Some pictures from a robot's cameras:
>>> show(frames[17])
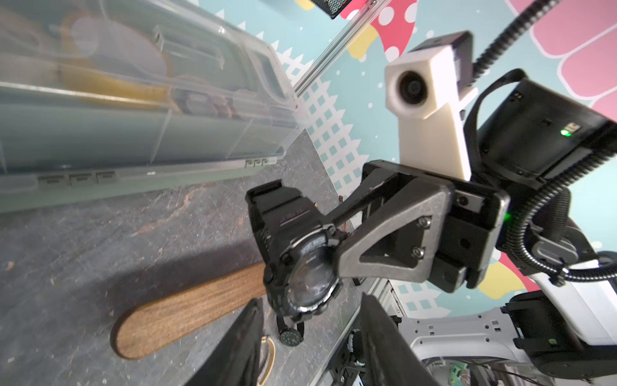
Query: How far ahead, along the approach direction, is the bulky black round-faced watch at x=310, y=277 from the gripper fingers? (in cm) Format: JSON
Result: {"estimate_cm": 2}
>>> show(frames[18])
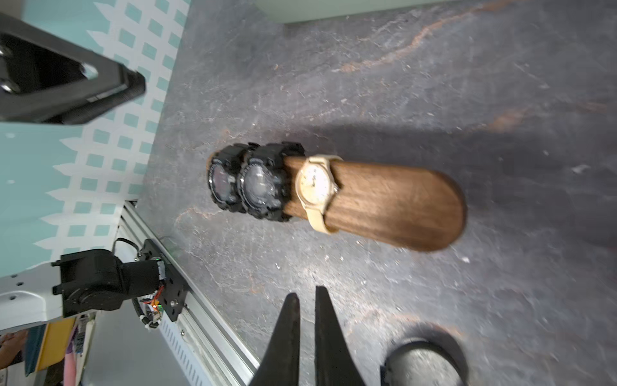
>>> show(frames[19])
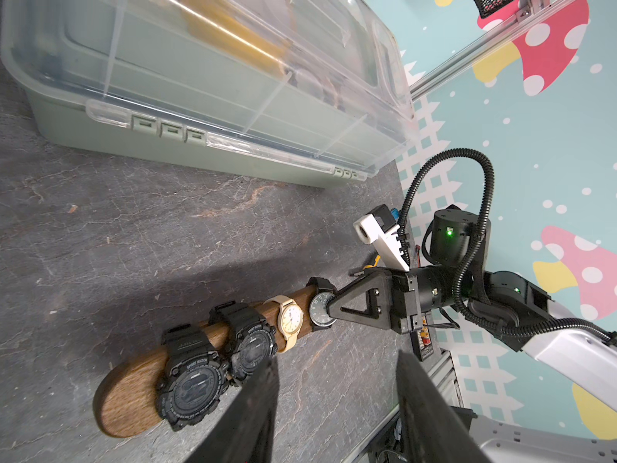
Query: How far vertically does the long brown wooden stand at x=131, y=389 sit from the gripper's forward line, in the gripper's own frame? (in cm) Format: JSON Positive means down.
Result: {"down_cm": 10}
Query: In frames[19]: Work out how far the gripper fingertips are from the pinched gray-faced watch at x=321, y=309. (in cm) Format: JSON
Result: {"estimate_cm": 24}
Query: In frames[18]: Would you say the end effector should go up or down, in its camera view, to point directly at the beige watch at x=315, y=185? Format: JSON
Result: {"estimate": "up"}
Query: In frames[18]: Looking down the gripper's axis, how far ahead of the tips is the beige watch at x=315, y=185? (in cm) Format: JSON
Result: {"estimate_cm": 9}
